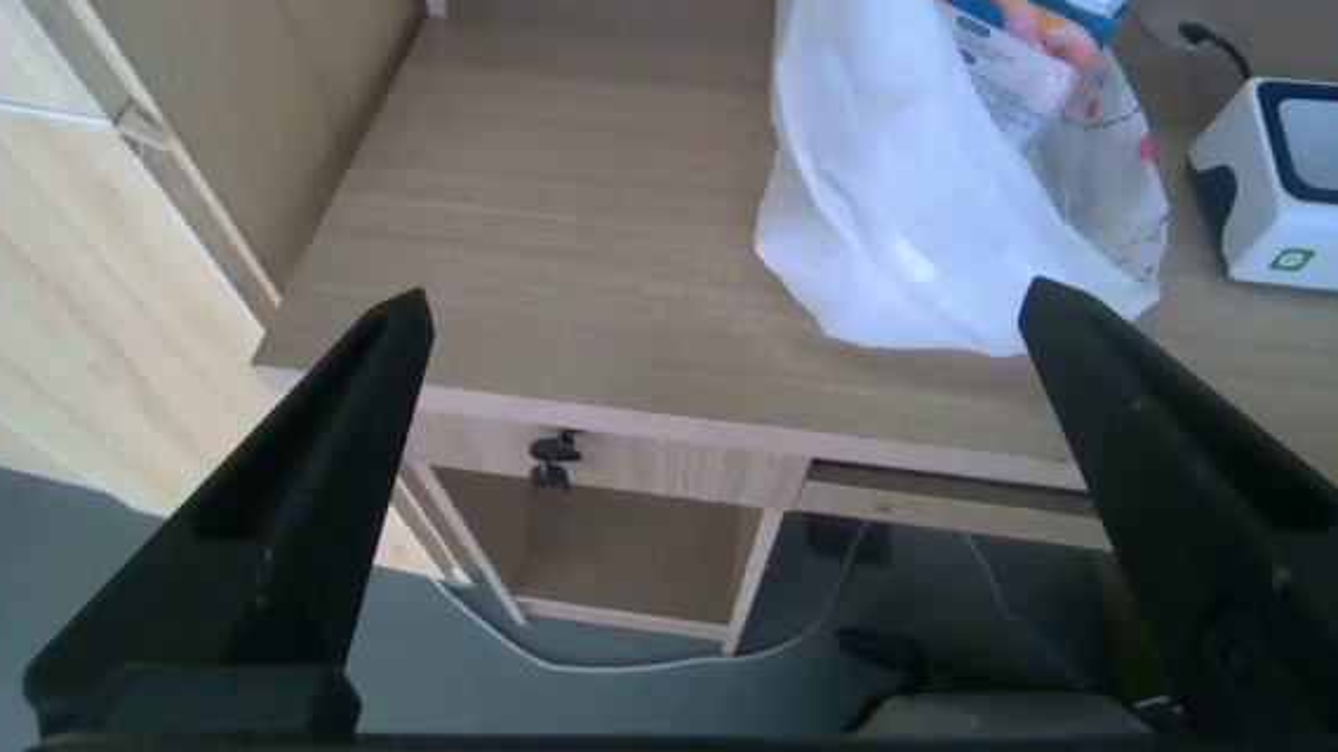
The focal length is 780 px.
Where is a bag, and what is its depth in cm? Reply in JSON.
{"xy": [915, 224], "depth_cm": 37.7}
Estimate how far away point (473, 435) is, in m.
0.47
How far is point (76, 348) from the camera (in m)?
0.59
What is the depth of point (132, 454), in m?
0.79
